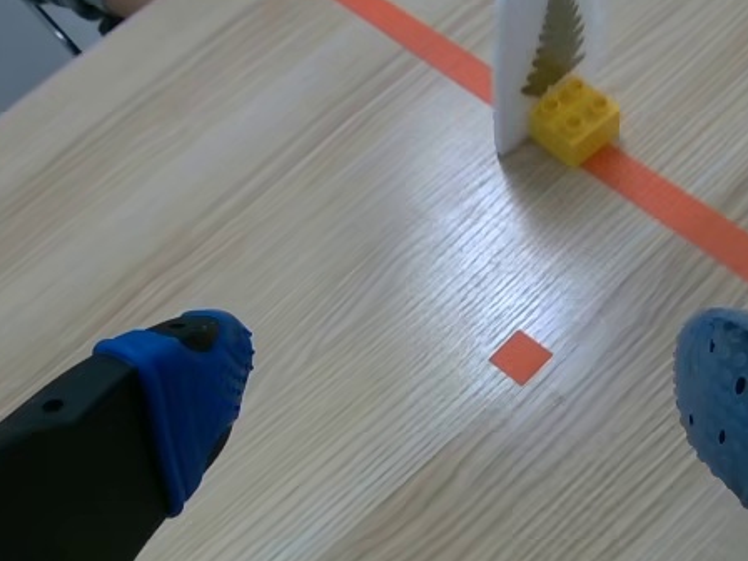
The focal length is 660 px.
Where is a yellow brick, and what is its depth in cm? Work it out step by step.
Location: (575, 119)
Edges: (543, 96), (605, 145)
Size in the image = √((605 − 543)² + (145 − 96)²) = 79 px
True size ≈ 3.9 cm
Distance = focal length × true size / size in the image = 660 × 3.9 / 79 = 32.6 cm
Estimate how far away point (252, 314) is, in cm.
33.7
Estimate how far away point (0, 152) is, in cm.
44.8
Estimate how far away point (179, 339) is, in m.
0.100
